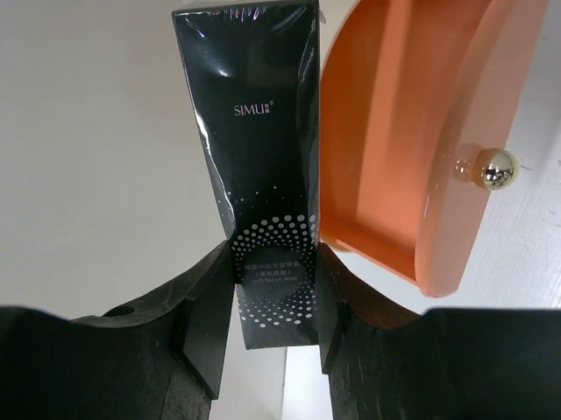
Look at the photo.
**Kindly provide the distance between the shiny black box at (259,114) and the small gold knob at (495,168).**
Roughly 13.9 centimetres.

**Kindly provide the distance between the spot at (266,296) and the spot at (78,203).**
Roughly 34.2 centimetres.

**Kindly provide the distance between the spot at (355,221) and the spot at (167,333).**
Roughly 24.9 centimetres.

**Kindly provide the distance between the spot at (317,283) and the spot at (213,326).**
Roughly 4.6 centimetres.

